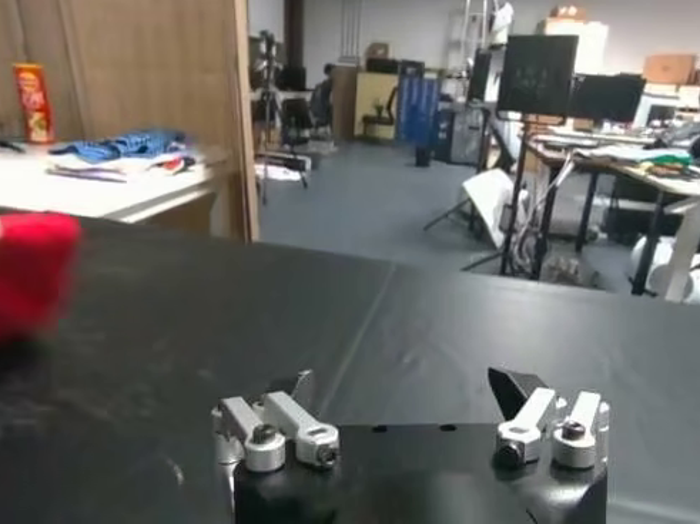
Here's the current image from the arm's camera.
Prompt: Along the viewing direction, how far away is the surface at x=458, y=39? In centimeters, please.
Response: I'd estimate 654.8 cm.

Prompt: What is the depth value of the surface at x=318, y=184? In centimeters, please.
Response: Around 458.0 cm.

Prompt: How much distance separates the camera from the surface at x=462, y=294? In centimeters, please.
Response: It's 55.5 cm away.

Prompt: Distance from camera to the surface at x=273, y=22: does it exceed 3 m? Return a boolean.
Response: True

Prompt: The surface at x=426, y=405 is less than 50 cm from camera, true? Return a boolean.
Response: True

